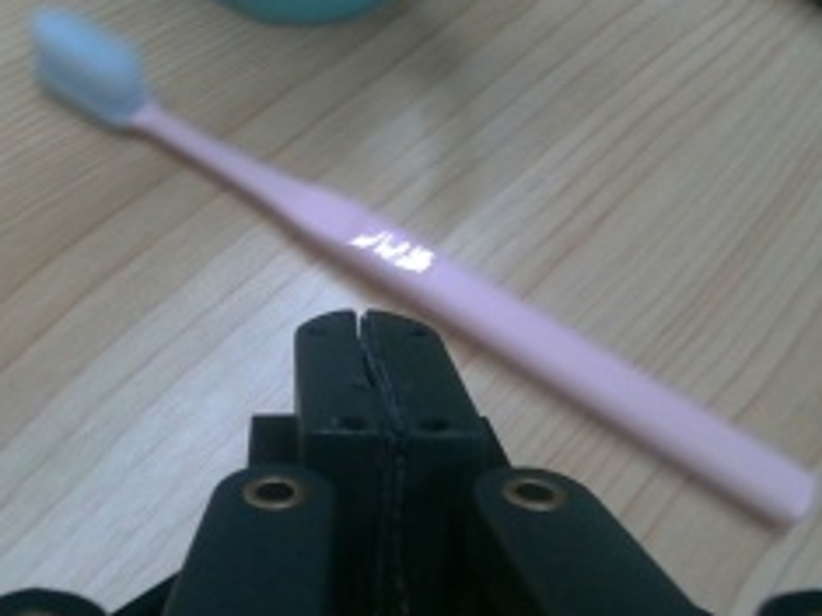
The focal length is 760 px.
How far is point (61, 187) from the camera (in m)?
0.162
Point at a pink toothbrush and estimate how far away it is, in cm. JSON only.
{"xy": [85, 64], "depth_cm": 16.9}
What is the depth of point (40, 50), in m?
0.173
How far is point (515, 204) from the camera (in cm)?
17.5
